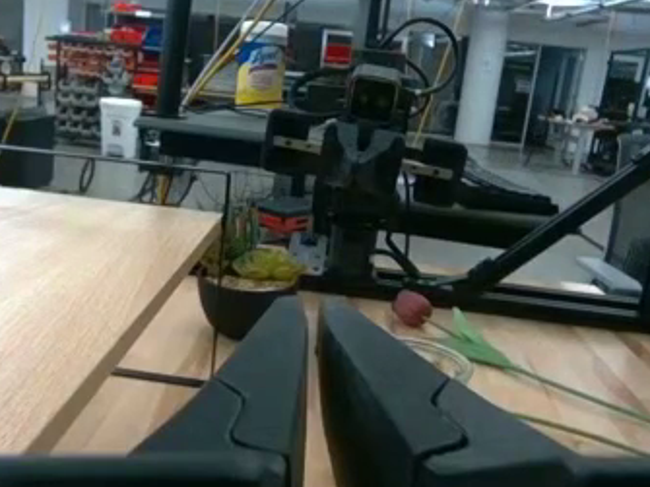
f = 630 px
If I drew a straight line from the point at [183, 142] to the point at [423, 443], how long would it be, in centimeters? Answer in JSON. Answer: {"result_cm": 112.6}
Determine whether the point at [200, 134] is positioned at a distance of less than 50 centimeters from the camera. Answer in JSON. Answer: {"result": false}
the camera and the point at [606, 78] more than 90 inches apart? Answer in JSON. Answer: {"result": true}
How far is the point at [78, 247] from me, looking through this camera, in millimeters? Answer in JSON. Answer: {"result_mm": 349}
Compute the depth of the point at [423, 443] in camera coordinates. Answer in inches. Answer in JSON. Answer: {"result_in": 2.5}
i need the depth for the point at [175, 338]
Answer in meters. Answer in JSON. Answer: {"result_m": 0.590}
